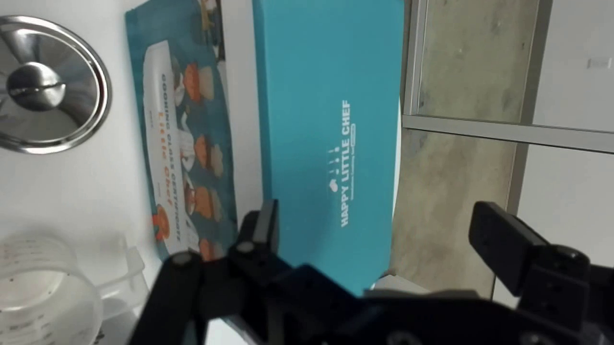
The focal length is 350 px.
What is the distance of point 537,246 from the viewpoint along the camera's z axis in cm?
12.4

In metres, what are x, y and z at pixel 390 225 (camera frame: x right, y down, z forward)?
(0.070, 0.044, 0.295)

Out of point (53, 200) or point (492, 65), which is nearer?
point (53, 200)

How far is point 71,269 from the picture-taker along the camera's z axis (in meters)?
0.229

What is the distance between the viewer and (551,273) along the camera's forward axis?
98 millimetres

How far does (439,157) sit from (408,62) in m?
0.686

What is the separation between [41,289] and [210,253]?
160 millimetres

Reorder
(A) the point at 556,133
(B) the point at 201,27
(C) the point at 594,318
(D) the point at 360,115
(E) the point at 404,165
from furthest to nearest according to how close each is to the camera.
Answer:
(E) the point at 404,165
(A) the point at 556,133
(D) the point at 360,115
(B) the point at 201,27
(C) the point at 594,318

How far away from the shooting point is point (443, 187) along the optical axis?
90.14 inches

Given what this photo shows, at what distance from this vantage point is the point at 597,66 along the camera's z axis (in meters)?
2.417

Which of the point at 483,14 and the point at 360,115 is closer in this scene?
the point at 360,115

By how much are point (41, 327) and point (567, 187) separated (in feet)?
10.487

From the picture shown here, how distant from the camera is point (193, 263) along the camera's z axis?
0.345 ft

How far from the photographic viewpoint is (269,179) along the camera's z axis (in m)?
0.185

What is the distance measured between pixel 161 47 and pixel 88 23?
0.266 ft

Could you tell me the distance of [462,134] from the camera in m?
1.595

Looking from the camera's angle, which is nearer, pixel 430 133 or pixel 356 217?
pixel 356 217

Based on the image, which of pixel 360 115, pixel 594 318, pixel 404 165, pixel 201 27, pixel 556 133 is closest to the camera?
pixel 594 318

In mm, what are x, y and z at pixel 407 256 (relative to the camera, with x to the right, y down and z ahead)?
(622, 512, 2168)

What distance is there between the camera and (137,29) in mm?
273

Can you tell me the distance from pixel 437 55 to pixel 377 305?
2.075 meters

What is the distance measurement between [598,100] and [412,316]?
3115 millimetres

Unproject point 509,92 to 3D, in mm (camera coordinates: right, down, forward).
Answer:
(1501, -602, 2614)
